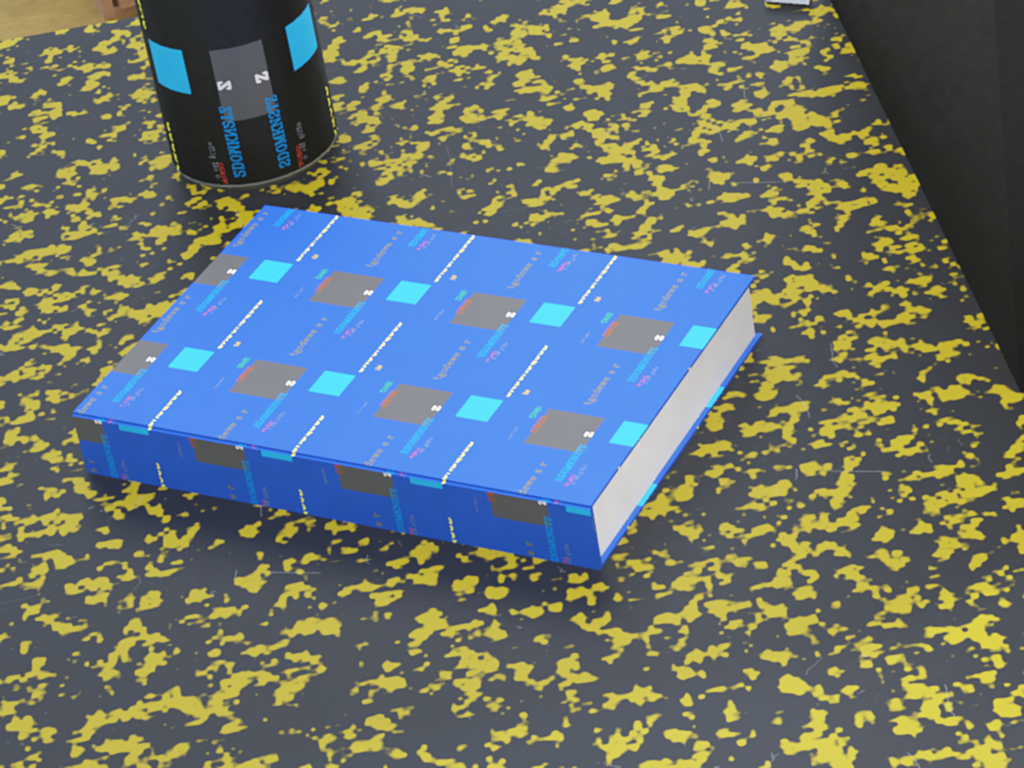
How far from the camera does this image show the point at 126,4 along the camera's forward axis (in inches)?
119.72

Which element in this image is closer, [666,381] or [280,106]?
[666,381]

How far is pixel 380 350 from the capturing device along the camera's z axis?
44.27 inches

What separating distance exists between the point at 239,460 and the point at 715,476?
15.8 cm

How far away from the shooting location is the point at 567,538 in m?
1.047

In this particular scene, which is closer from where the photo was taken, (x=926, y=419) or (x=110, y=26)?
(x=926, y=419)

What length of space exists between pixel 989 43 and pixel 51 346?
373 millimetres

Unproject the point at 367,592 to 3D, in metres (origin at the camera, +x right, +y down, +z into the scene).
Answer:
(-0.046, 0.067, 1.057)

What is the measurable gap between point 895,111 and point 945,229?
0.073m

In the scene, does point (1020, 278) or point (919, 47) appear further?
point (919, 47)

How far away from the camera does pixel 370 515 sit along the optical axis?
1082mm

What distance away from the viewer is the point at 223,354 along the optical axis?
1137mm

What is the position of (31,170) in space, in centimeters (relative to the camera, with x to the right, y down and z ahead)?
(-19.1, -8.5, 131.2)

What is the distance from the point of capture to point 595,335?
3.652ft

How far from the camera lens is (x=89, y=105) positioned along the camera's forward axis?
1348mm

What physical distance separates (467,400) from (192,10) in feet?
0.730

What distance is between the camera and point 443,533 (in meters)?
1.072
